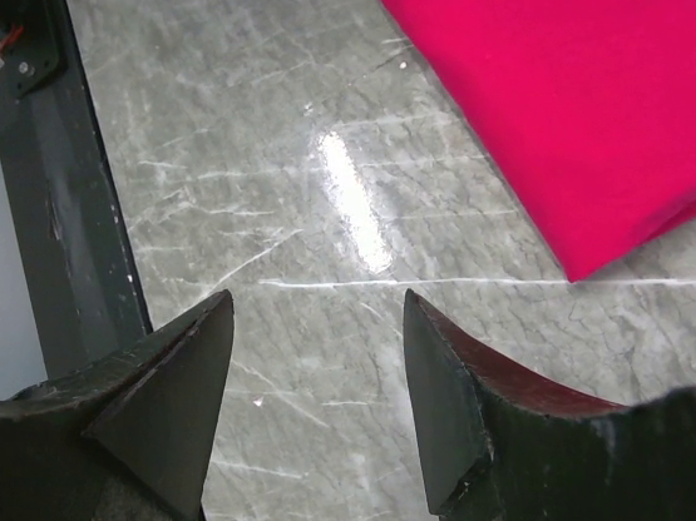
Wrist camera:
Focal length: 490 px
Distance from the jaw tips to the hemmed red cloth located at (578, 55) along the approach axis (m)?
0.17 m.
In this wrist-cam shot, is the hemmed red cloth on the left or the right side of the fingers?
Right.
